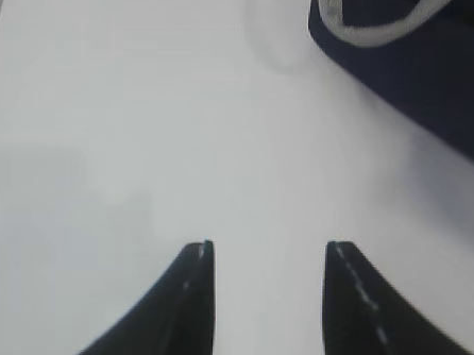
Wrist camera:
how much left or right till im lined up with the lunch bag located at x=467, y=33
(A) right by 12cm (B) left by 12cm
A

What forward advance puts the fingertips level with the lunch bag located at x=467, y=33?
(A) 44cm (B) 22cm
B

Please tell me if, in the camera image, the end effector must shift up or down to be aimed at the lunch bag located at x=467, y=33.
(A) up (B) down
A

